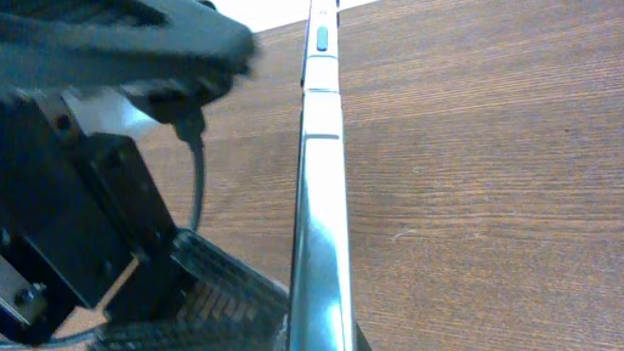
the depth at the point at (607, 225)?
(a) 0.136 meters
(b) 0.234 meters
(b) 0.234 meters
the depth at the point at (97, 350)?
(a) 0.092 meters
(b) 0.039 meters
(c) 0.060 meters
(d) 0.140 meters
(d) 0.140 meters
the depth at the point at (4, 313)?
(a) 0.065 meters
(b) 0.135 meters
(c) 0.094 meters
(b) 0.135 meters
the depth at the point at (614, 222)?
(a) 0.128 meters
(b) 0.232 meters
(b) 0.232 meters
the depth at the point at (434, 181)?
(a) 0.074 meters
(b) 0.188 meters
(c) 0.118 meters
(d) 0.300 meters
(d) 0.300 meters
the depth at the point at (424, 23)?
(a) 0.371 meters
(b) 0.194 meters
(a) 0.371 meters
